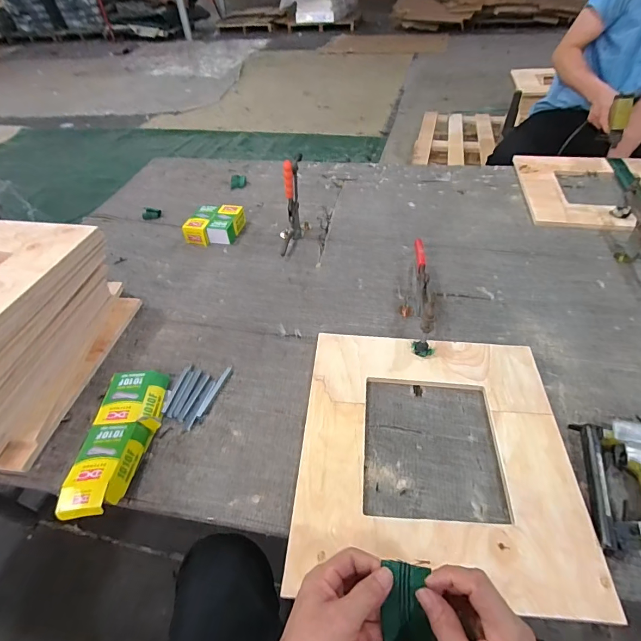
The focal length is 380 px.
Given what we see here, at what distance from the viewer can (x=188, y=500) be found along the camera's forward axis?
0.578m

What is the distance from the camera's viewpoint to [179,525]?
1.068 m

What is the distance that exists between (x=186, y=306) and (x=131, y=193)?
623mm

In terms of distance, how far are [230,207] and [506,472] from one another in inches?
35.98

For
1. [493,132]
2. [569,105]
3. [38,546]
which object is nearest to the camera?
[38,546]

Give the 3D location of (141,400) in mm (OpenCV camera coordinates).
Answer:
(-320, 142, 682)

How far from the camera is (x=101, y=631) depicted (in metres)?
0.898

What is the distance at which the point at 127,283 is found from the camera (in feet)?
3.068

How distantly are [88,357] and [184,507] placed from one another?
0.379m

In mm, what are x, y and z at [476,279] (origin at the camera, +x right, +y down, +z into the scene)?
(363, -95, 886)

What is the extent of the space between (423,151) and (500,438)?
6.819ft

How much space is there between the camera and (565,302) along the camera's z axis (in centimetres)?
82.6

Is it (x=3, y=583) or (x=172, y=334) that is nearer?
(x=172, y=334)

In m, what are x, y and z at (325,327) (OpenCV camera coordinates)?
(0.010, 0.014, 0.812)

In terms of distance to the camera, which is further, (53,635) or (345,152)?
(345,152)

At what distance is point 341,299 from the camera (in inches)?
34.18

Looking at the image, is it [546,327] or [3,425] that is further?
[546,327]

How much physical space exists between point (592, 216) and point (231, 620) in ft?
3.882

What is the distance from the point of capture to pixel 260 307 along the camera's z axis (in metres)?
0.867

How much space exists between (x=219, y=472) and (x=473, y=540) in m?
0.378

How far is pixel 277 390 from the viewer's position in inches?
27.79

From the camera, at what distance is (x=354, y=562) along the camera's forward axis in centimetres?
38.6

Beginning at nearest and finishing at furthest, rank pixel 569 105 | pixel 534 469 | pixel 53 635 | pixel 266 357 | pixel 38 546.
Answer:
1. pixel 534 469
2. pixel 266 357
3. pixel 53 635
4. pixel 38 546
5. pixel 569 105
